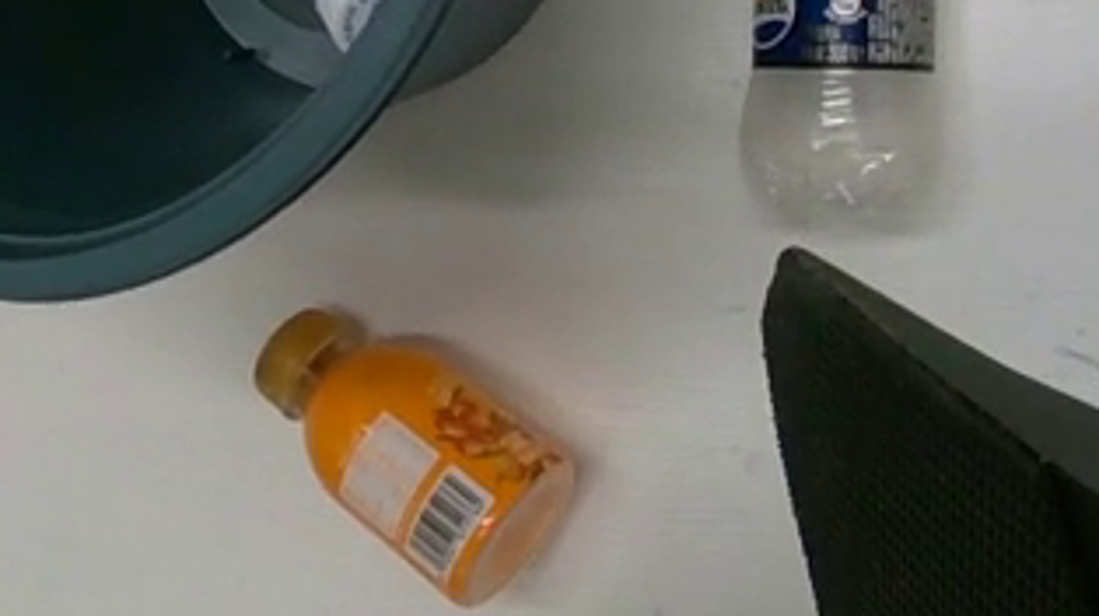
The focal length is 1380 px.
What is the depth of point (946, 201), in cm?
47.1
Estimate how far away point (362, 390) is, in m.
0.488
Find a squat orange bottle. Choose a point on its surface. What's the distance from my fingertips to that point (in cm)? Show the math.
Where the fingertips would meet: at (352, 268), depth ≈ 14.9 cm
Squat orange bottle: at (414, 446), depth ≈ 46.9 cm
Forward = object depth − fingertip depth = 46.9 − 14.9 = 32.0 cm
Right of the fingertips ≈ 0.8 cm
Down from the fingertips ≈ 9.6 cm
Distance = √(forward² + right² + down²) = √(32.0² + 0.8² + 9.6²) = 33.4 cm
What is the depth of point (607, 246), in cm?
50.9
